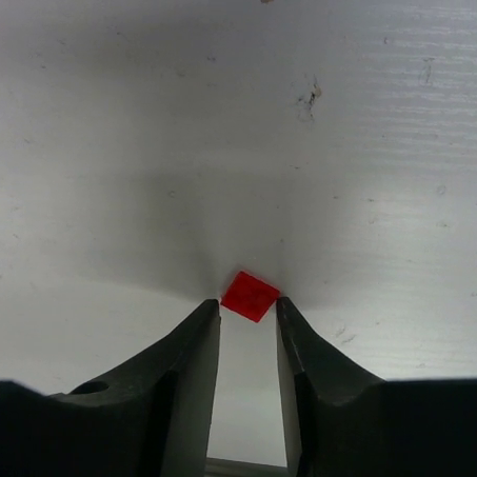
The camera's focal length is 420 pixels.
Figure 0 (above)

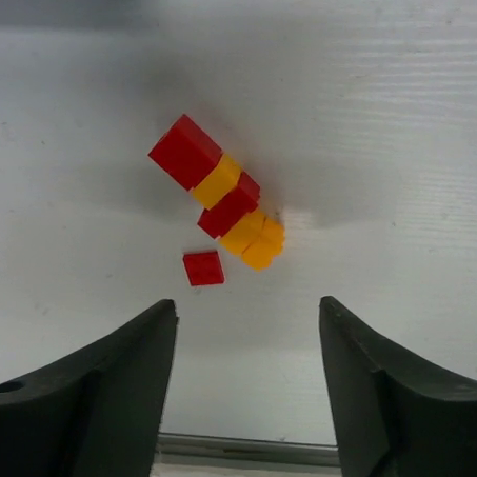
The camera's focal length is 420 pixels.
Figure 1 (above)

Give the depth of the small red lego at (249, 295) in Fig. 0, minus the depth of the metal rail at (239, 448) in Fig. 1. -11.8 cm.
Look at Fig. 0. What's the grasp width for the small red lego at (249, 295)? 1.6 cm.
